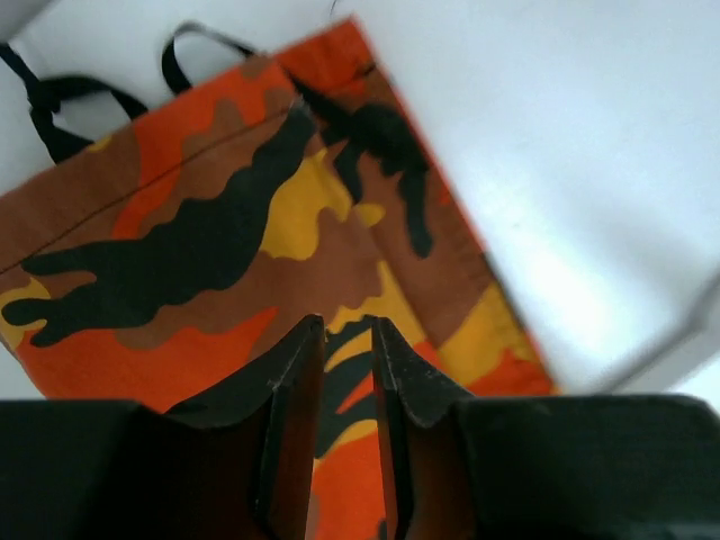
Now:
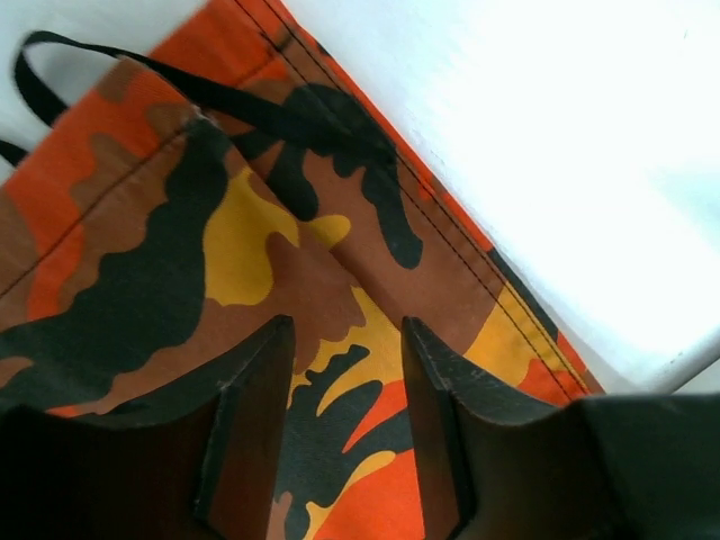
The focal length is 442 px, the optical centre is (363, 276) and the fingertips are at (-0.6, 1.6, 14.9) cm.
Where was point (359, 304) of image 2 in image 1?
[379, 277]
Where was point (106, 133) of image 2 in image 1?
[233, 99]
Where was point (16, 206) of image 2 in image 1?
[137, 141]
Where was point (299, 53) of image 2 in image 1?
[376, 80]
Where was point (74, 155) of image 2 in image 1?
[200, 112]
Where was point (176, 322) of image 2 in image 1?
[227, 268]
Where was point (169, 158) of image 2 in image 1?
[268, 130]
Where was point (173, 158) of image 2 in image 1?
[271, 131]
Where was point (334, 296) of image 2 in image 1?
[361, 267]
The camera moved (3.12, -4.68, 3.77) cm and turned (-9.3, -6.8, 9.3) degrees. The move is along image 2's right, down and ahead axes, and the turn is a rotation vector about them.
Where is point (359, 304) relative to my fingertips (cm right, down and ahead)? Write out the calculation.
Same point in image 1: (379, 277)
Lens distortion: small
Corrected for the turn = (379, 277) rotated by (9.3, 6.8, -9.3) degrees = (426, 197)
Disparity in y = 197 − 304 = -107 px
Pixels from centre = 197 − 276 = -79 px
Depth = (focal length × move down − pixels from centre × move ahead) / disparity = (442 × (-4.68) − (-79) × 3.77) / (-107) = (-2068.56 − (-297.83)) / (-107) = -1770.73 / (-107) = 16.5 cm
Right of the camera = (x − centre x) × depth / focal length = (359 − 363) × 16.5 / 442 = -0.1 cm
Down from the camera = (y − centre y) × depth / focal length = (304 − 276) × 16.5 / 442 = 1.0 cm
Offset = (right, down, depth) − fingertips = (-0.1, 1.0, 16.5) − (-0.6, 1.6, 14.9) = (0.5, -0.6, 1.6) cm
Is that point where the fingertips would close? maybe
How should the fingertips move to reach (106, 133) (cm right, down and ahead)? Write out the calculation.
Same point in image 1: (233, 99)
Lens distortion: small
Corrected for the turn = (233, 99) rotated by (9.3, 6.8, -9.3) degrees = (247, 38)
Disparity in x = 247 − 106 = 141 px
Pixels from centre = 247 − 363 = -116 px
Depth = (focal length × move right − pixels from centre × move ahead) / disparity = (442 × 3.12 − (-116) × 3.77) / 141 = (1379.04 − (-437.32)) / 141 = 1816.36 / 141 = 12.9 cm
Right of the camera = (x − centre x) × depth / focal length = (106 − 363) × 12.9 / 442 = -7.5 cm
Down from the camera = (y − centre y) × depth / focal length = (133 − 276) × 12.9 / 442 = -4.2 cm
Offset = (right, down, depth) − fingertips = (-7.5, -4.2, 12.9) − (-0.6, 1.6, 14.9) = (-6.9, -5.8, -2.0) cm
Is that point where the fingertips would close? no
